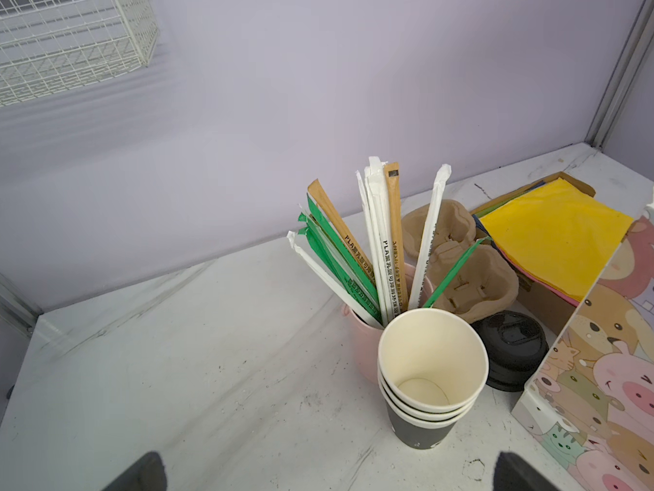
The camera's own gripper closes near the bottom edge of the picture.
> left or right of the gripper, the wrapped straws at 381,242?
right
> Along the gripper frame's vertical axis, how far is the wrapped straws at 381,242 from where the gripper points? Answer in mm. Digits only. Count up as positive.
-31
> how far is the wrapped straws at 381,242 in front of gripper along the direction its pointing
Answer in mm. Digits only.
272
